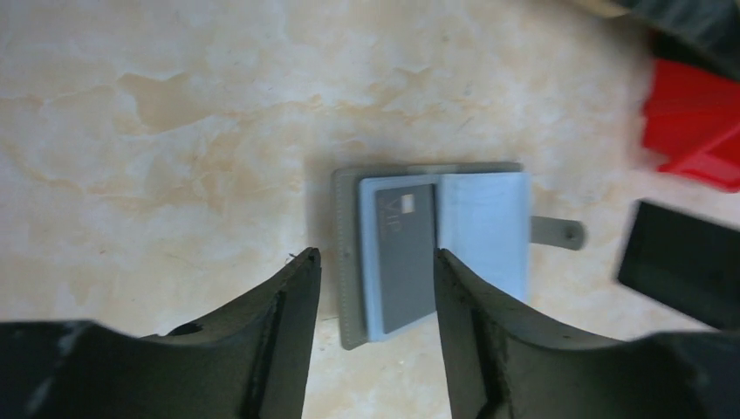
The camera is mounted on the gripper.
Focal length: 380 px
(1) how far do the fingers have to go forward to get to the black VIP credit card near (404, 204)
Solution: approx. 6.7 cm
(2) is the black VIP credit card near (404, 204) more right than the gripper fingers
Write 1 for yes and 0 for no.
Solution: 1
